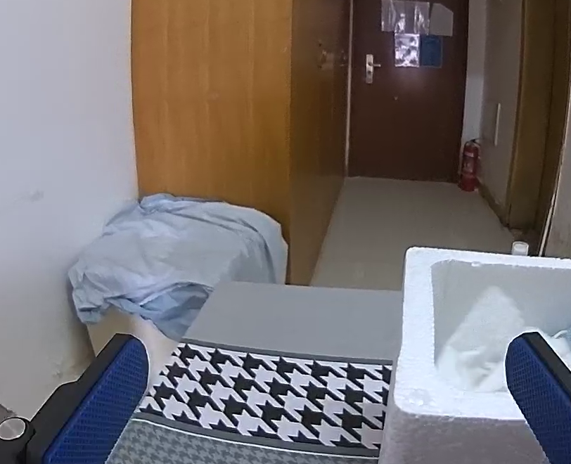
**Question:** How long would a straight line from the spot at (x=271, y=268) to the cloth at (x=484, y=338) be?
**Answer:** Around 3.8 ft.

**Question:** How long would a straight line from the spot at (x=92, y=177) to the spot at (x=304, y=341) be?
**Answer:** Around 3.5 ft.

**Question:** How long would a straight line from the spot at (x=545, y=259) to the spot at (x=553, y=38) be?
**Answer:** Around 8.9 ft.

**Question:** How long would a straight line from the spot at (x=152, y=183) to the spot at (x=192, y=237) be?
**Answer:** Around 1.3 ft.

